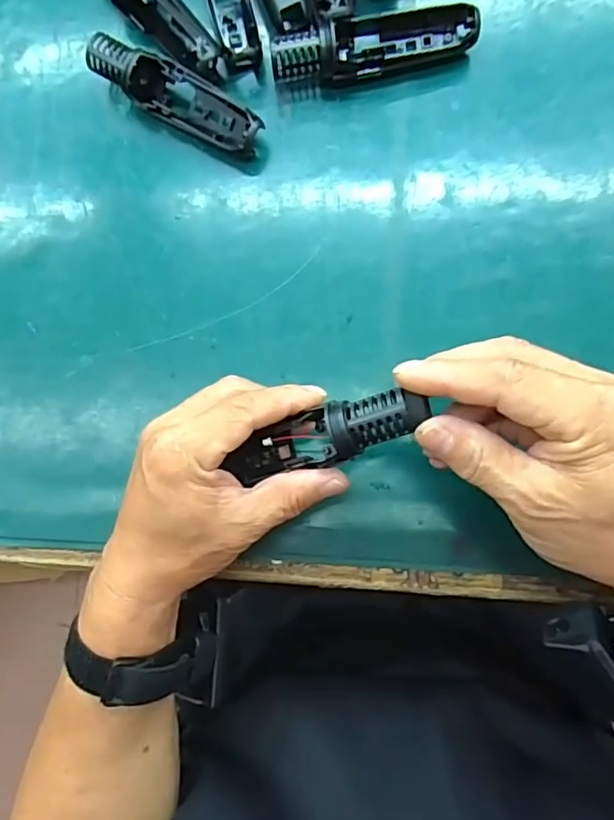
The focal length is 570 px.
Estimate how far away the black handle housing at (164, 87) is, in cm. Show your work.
Endpoints: (87, 45), (256, 140)
Actual size ~ 12.3 cm
Size in the image = sqrt((256 - 87)**2 + (140 - 45)**2) = 194 px
Depth = focal length * actual size / size in the image = 570 * 12.3 / 194 = 36.1 cm
